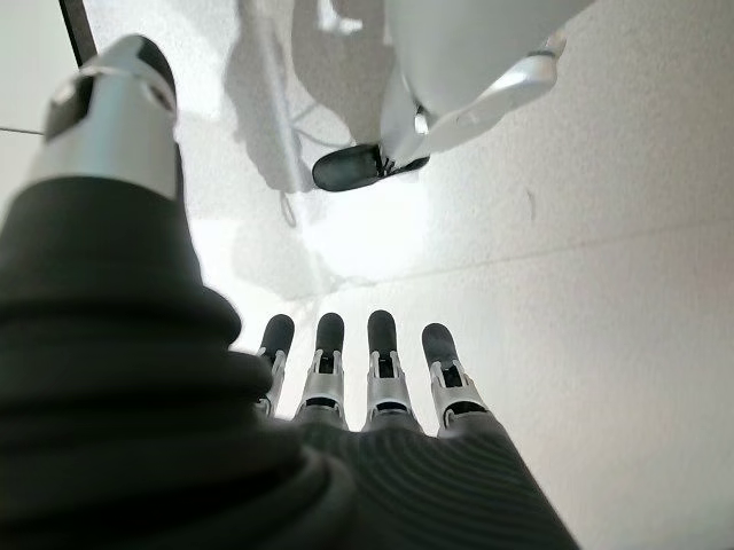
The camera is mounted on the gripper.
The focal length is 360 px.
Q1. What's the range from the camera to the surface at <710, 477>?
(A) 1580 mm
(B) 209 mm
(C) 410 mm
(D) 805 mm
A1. D

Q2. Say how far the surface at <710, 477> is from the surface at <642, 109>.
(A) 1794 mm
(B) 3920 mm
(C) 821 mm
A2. C

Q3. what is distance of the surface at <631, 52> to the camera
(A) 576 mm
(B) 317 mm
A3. A

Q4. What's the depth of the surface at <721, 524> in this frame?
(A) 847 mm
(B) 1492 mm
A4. A

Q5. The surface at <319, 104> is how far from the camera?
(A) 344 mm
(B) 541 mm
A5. B

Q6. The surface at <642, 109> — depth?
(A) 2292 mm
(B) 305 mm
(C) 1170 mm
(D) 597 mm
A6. D

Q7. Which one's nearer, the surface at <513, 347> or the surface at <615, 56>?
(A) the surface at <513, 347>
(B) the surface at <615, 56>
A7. B

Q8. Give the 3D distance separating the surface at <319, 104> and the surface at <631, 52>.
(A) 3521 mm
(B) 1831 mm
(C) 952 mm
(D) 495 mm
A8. D

